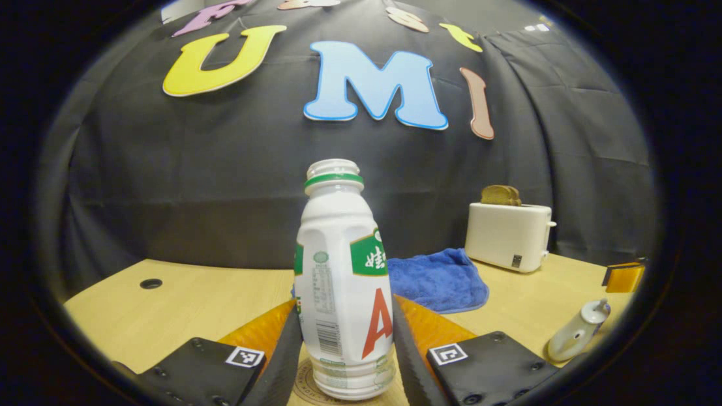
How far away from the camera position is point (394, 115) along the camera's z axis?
47.2 centimetres

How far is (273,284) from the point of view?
34.5 centimetres

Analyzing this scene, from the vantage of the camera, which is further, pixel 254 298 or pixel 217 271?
pixel 217 271

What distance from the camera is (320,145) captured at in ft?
1.40

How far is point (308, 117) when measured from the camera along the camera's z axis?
41.4 cm

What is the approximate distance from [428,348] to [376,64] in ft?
2.08

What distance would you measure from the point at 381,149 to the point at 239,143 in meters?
0.32

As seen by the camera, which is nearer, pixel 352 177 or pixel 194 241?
pixel 352 177

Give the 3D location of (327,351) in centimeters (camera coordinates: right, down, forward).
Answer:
(-1.6, 9.5, 8.8)

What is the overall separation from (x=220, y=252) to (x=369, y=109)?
50.7 cm

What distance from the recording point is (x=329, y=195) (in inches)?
4.56

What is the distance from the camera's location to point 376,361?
0.09 m

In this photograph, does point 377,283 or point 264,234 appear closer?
point 377,283

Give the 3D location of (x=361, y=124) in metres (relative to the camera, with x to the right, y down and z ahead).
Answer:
(0.004, -0.204, 0.451)

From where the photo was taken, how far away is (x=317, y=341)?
0.302 feet

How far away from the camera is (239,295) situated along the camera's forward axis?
0.916 feet

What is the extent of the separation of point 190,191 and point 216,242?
145 millimetres
